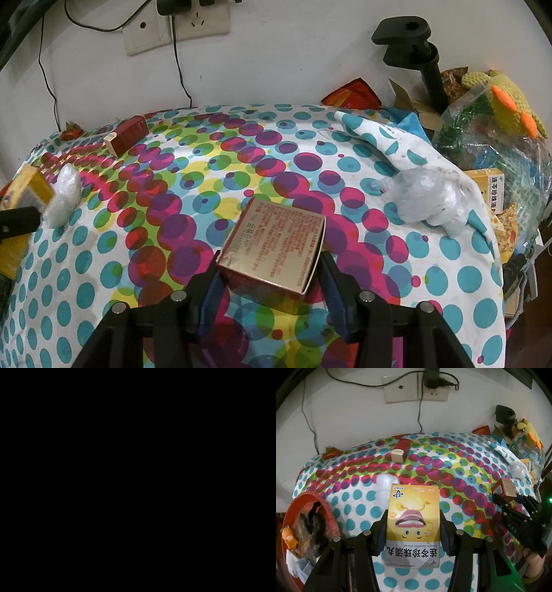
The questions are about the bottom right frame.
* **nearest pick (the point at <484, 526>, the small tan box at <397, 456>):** the point at <484, 526>
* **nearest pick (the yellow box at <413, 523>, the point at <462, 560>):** the point at <462, 560>
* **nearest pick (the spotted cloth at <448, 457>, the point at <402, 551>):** the point at <402, 551>
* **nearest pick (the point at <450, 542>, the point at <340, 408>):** the point at <450, 542>
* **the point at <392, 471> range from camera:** 0.237 meters
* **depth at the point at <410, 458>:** 0.258 meters
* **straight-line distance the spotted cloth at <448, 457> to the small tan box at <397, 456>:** 0.128 meters
